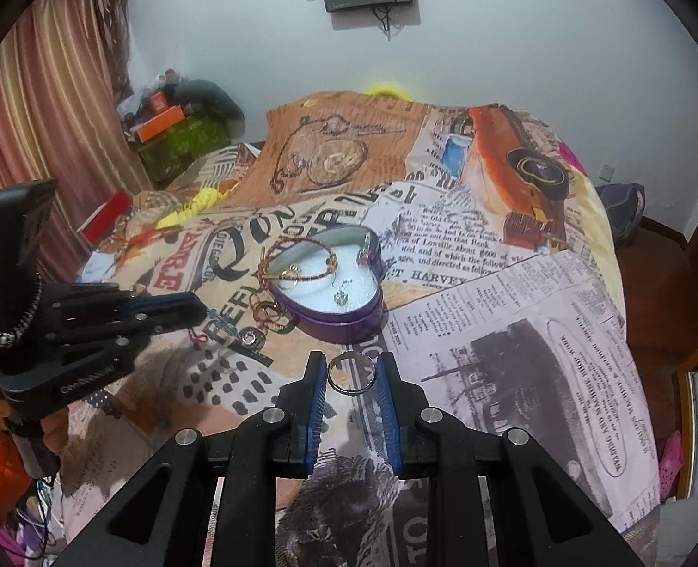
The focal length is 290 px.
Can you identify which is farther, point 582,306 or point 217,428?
point 582,306

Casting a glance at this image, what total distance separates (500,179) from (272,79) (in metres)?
1.404

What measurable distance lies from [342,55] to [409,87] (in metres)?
0.367

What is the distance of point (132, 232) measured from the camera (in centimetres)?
74.4

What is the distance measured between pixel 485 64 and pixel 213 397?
4.815ft

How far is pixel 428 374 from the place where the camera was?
0.573ft

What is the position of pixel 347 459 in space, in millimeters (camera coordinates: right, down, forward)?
(0, 101, 141)

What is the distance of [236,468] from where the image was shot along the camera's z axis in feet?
0.181

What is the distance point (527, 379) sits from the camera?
6.14 inches

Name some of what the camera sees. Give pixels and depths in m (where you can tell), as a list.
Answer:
- silver ring [352,373]
- printed bedspread [518,337]: 0.180 m
- red-and-gold bracelet [298,263]
- heart-shaped tin [331,282]: 0.227 m

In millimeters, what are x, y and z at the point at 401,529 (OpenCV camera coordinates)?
(28, 127, 105)

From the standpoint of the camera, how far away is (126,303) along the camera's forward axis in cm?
15.0

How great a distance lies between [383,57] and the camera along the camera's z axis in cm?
103.1

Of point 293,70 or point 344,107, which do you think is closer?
point 344,107

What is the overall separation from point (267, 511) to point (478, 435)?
0.062 metres

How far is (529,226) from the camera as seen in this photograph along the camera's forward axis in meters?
0.282

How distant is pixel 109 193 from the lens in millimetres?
1271

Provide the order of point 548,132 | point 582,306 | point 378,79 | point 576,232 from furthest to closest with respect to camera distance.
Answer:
point 378,79 > point 548,132 > point 576,232 > point 582,306
